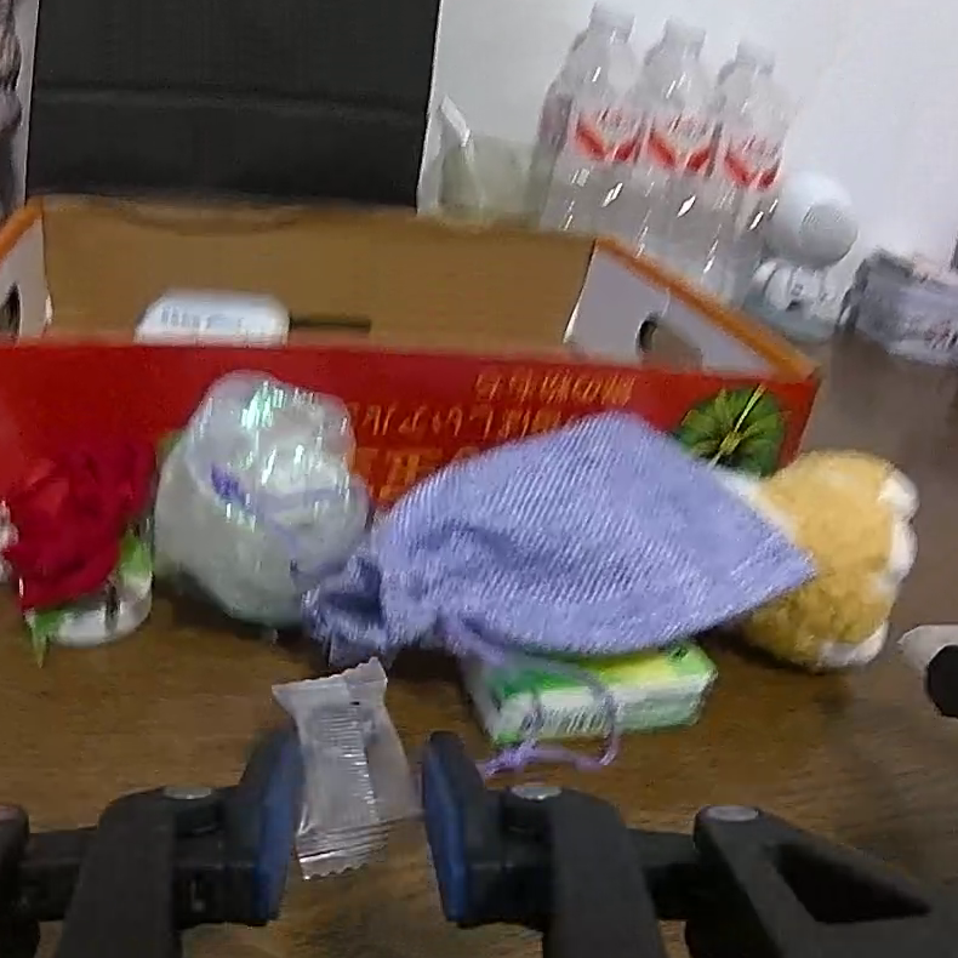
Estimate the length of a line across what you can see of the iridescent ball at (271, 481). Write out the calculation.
Physical size ≈ 6.8 cm
Edges: (206, 596), (321, 394)
Apparent size = sqrt((321 - 206)^2 + (596 - 394)^2) = 232 px
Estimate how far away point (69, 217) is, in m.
0.456
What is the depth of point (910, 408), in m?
0.561
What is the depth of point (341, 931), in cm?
18.4
